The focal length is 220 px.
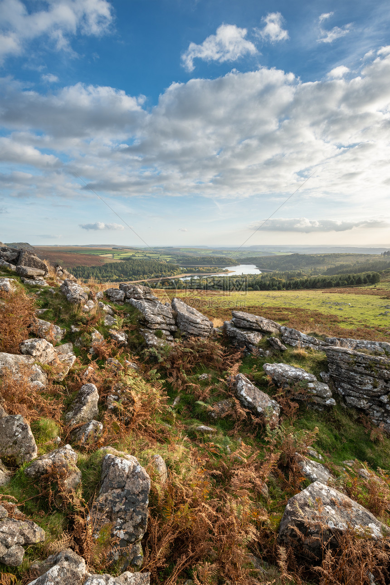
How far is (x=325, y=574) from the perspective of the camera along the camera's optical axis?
4.15 meters

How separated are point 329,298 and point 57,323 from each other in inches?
2262

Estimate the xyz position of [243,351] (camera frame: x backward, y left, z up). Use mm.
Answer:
(-13047, -2810, -3430)

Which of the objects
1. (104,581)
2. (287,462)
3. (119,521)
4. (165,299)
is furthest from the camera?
(165,299)

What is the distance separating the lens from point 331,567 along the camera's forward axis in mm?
4340

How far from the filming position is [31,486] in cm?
427

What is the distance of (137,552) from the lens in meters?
3.96

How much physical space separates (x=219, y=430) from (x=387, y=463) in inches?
245

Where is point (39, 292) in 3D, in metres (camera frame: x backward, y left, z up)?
(-11.71, 8.14, 0.00)

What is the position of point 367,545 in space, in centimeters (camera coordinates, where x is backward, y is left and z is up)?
(-443, -340, -499)

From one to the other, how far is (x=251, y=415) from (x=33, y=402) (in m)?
7.19

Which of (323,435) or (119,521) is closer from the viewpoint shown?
(119,521)

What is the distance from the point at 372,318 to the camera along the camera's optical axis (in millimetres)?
31391

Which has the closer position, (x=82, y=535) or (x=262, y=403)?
(x=82, y=535)

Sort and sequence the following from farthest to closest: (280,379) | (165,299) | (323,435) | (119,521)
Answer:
(165,299) → (280,379) → (323,435) → (119,521)

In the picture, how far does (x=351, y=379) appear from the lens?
10484 mm

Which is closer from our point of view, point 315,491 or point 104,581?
point 104,581

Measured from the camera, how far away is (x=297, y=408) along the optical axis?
9.68 metres

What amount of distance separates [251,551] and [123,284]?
14270mm

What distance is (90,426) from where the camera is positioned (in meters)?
6.12

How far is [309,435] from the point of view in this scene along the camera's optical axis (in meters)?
7.66

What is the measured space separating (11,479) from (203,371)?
8.20 meters

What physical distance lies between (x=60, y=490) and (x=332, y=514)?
5811 millimetres
